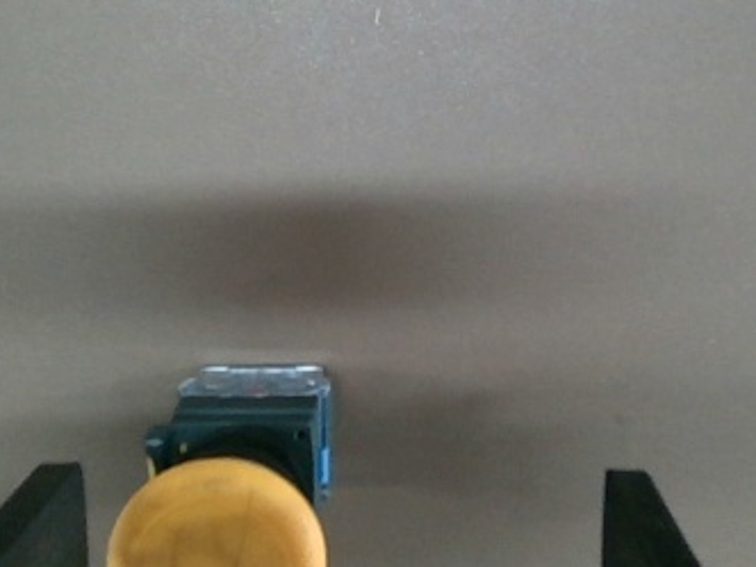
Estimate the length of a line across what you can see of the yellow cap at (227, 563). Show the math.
Real span: about 3.8 cm
Endpoints: (108, 563), (324, 563)
Apparent span = 324 - 108 = 216 px
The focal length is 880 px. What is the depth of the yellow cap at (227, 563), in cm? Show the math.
Distance from the camera = focal length * real span / apparent span = 880 * 3.8 / 216 = 15.5 cm
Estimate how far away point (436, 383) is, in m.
0.234
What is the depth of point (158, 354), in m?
0.229
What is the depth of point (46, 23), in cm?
22.2
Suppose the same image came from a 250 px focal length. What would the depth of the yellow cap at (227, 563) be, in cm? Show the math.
Distance from the camera = focal length * real span / apparent span = 250 * 3.8 / 216 = 4.4 cm
